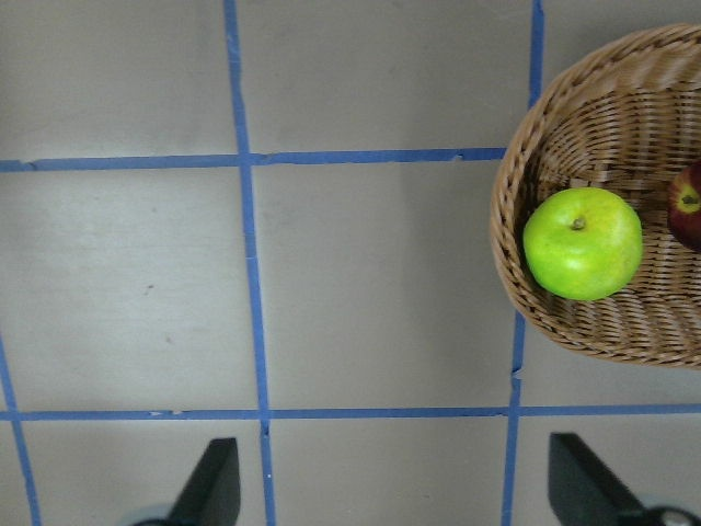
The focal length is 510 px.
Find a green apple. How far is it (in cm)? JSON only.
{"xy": [583, 236], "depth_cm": 35.9}
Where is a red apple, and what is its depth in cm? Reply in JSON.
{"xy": [685, 186], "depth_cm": 38.1}
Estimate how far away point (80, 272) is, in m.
0.45
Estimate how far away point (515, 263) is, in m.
0.37
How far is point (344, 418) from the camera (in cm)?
48.7
